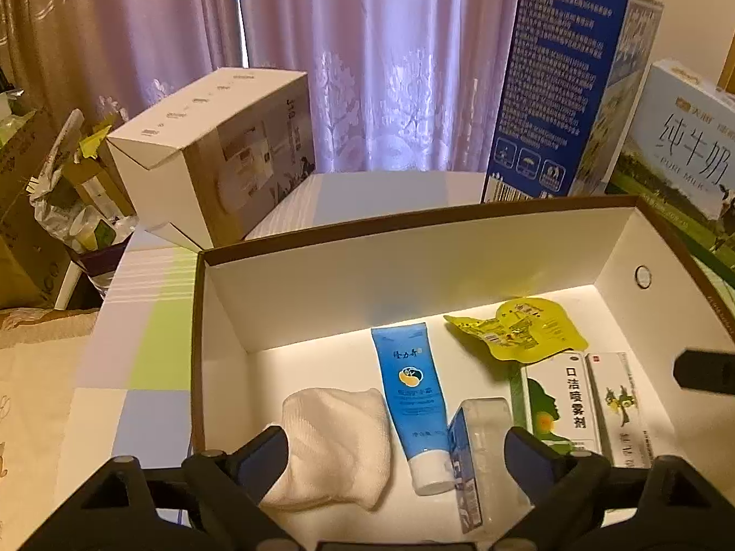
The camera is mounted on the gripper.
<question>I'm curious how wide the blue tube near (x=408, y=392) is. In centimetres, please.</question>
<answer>4.2</answer>
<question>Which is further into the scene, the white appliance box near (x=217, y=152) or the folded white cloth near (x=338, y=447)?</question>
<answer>white appliance box</answer>
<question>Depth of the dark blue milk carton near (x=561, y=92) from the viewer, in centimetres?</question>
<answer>28.6</answer>
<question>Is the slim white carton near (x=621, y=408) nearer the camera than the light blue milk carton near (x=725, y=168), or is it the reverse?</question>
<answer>slim white carton</answer>
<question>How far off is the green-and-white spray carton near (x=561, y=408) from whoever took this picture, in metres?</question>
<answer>0.275</answer>
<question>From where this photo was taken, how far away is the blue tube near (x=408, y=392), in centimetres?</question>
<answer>30.4</answer>
